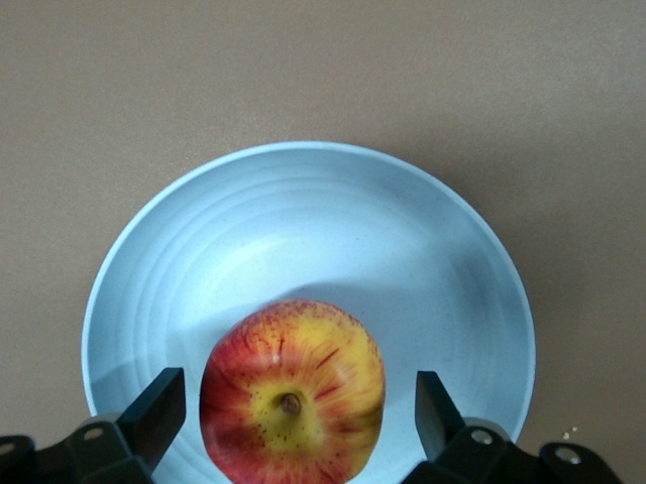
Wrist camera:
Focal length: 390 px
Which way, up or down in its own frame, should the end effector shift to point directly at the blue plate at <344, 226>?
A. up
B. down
A.
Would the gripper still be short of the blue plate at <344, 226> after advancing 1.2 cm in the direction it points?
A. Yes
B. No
A.
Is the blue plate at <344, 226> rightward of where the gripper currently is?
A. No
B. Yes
B.
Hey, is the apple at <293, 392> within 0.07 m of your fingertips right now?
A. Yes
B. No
A.
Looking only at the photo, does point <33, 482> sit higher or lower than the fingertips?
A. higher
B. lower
B.
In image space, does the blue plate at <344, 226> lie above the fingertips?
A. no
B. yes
B.
